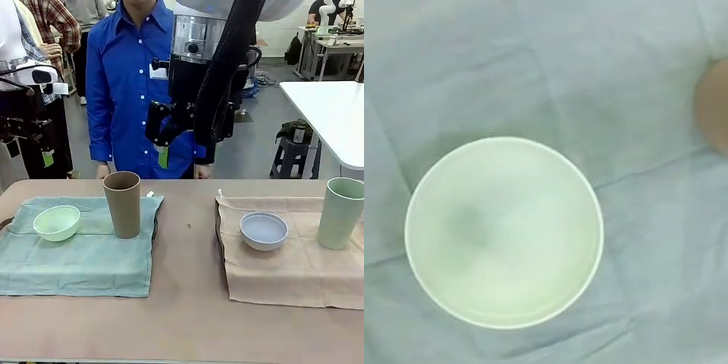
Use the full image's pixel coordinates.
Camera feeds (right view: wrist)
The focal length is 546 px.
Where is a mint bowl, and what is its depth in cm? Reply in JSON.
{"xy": [504, 232], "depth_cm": 35.7}
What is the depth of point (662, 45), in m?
0.330
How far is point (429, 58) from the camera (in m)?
0.323
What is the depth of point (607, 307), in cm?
38.2
